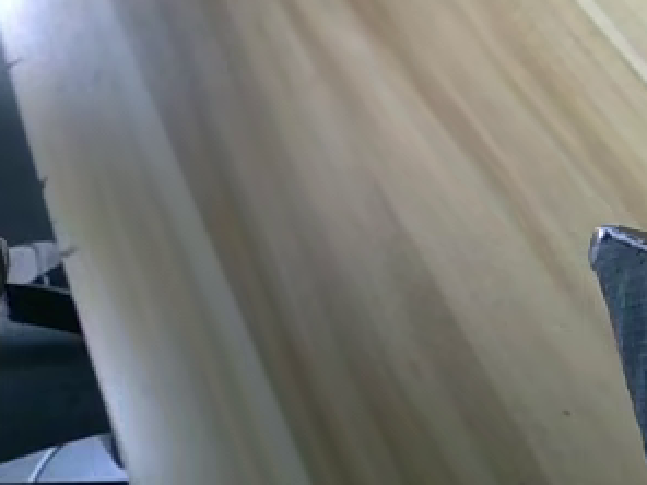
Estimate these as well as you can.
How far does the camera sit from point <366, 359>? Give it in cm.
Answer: 25.4 cm
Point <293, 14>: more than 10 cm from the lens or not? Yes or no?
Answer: Yes
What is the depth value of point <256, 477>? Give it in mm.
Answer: 253 mm
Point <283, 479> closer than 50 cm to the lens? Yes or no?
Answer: Yes
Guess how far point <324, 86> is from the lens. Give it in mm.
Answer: 290 mm
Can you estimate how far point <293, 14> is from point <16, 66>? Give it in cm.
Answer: 12.6 cm
